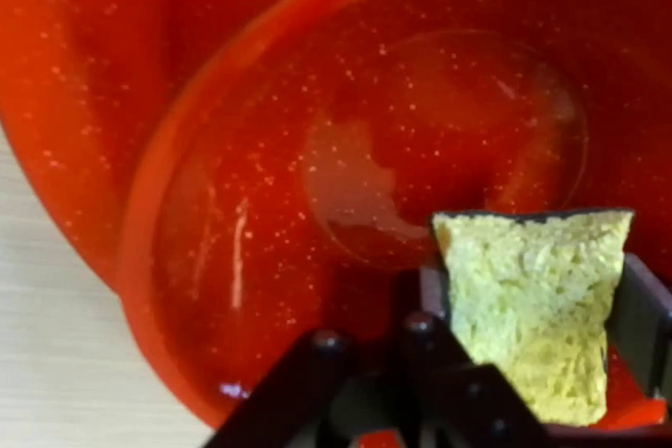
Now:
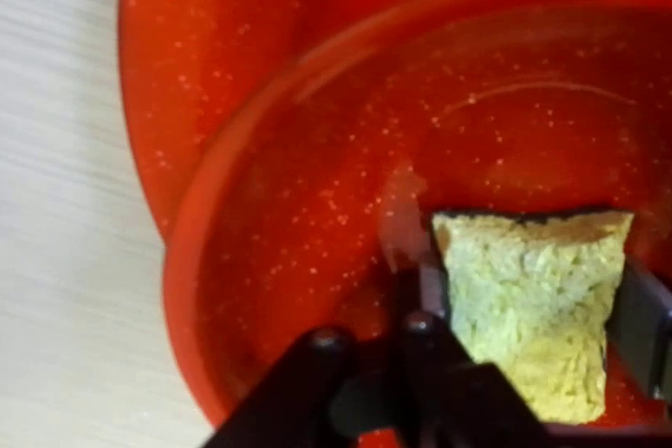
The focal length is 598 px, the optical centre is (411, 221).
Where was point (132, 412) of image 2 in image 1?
out of view
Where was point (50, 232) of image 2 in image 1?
out of view
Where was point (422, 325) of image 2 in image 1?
on the gripper
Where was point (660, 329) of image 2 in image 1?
on the gripper
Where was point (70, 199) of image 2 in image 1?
out of view
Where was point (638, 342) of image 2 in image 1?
on the gripper
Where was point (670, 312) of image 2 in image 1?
on the gripper
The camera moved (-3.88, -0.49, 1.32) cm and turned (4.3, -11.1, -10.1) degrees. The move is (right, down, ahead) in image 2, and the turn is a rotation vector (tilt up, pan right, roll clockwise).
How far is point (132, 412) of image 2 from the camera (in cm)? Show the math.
In image 1: out of view, so can't triangulate
Estimated depth ≈ 24.2 cm
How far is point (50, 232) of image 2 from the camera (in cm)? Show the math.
In image 1: out of view, so can't triangulate
Estimated depth ≈ 19.4 cm
